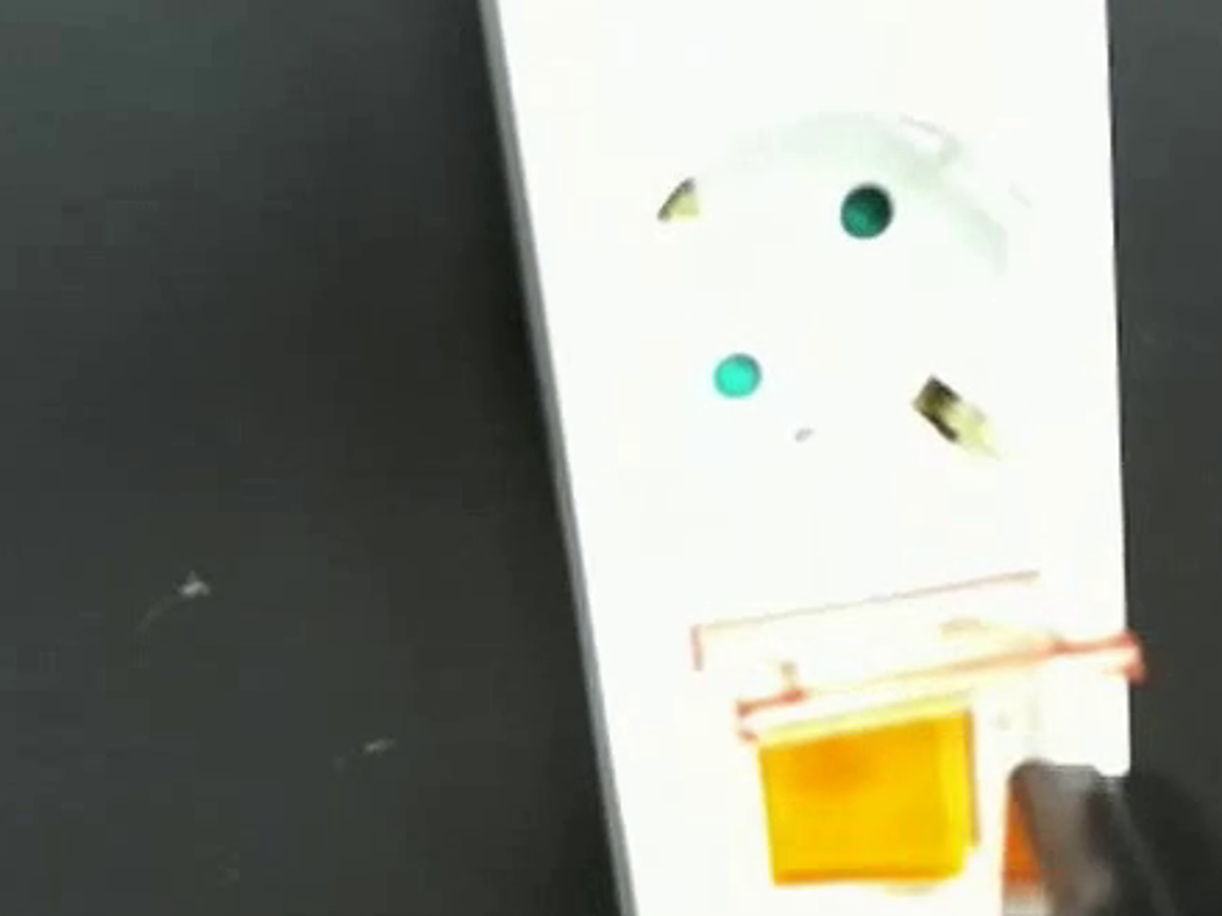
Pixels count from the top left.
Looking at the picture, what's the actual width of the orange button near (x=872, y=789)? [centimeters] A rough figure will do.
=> Roughly 2 cm.
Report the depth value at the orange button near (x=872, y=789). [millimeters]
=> The orange button near (x=872, y=789) sits about 190 mm away.
